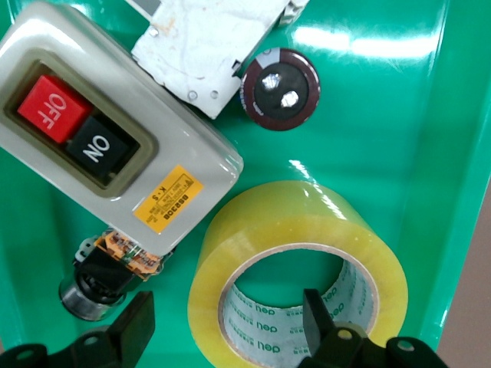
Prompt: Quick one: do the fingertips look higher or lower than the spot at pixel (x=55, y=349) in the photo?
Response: higher

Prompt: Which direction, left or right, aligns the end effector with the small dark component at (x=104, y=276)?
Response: left

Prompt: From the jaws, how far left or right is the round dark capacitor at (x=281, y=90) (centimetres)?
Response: right: 2.3 centimetres

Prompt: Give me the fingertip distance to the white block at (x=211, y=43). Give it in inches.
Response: 5.1 inches

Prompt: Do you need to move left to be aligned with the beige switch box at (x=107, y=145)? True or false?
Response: true

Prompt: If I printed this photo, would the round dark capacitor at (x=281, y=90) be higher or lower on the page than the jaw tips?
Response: higher

